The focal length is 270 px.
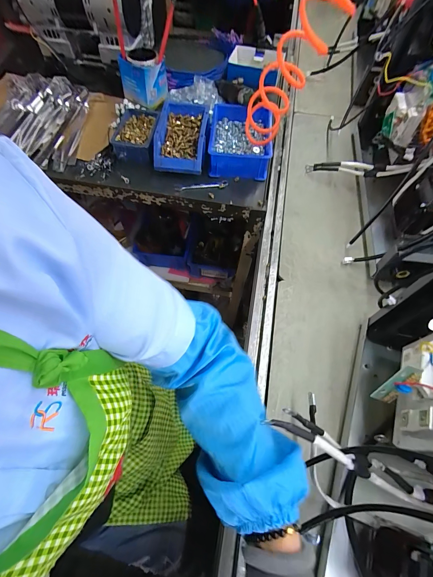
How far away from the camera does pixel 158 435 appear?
0.448 m

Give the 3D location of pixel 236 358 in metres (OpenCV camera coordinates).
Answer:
(0.022, 0.081, 0.294)

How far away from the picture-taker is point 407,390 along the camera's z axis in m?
0.336

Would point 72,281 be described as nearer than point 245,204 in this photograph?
Yes

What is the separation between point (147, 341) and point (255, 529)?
0.193m

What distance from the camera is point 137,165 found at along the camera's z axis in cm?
70.1

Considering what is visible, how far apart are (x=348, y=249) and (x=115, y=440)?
0.587 m

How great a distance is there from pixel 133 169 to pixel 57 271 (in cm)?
60.8

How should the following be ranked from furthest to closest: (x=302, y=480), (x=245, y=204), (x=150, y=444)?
(x=245, y=204), (x=150, y=444), (x=302, y=480)

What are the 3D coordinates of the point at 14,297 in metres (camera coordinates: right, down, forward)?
(-0.118, 0.007, 0.154)

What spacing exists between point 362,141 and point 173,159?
557mm

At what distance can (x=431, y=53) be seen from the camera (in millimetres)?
631

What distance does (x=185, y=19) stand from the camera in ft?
6.724

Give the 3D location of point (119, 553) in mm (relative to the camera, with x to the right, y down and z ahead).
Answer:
(-181, 494, 437)

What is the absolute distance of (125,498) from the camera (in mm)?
441

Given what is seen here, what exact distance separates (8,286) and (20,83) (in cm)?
93.3

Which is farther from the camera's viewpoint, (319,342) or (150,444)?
(319,342)

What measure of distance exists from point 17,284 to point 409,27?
855 millimetres

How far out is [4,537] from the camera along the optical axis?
0.545 feet

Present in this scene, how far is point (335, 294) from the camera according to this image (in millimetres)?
562

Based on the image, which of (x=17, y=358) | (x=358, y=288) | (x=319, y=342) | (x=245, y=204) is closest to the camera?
(x=17, y=358)

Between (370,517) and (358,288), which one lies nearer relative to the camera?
(370,517)

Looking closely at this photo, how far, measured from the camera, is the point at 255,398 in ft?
0.928
